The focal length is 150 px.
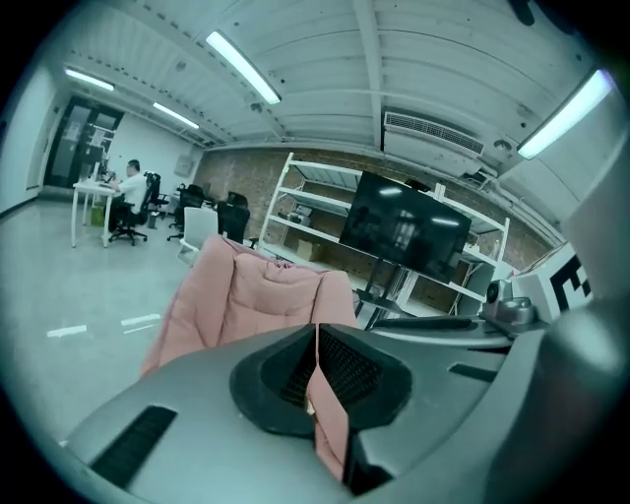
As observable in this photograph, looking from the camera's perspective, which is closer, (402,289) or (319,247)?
(402,289)

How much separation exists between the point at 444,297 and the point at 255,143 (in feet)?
15.95

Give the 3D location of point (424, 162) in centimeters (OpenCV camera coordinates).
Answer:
(159.5, -130.4, 171.6)

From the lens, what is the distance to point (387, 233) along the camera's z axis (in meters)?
1.25

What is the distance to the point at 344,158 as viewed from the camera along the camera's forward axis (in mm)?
2318

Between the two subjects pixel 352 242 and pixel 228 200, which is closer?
pixel 352 242

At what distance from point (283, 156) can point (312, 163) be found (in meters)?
1.36

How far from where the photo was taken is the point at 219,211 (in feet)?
5.44

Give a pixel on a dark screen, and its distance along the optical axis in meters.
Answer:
(405,226), 1.215 meters

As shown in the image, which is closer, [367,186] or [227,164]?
[367,186]

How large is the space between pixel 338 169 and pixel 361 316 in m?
1.77

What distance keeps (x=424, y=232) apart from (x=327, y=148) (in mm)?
2236

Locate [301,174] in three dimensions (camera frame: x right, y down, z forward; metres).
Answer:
(-0.252, -1.305, 2.363)

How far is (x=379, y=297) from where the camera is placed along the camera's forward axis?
137.1 cm

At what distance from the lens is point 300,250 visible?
2008 mm

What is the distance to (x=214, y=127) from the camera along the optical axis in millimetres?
2811

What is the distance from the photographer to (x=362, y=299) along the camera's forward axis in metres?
1.24

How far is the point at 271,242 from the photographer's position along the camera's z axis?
268.6 cm
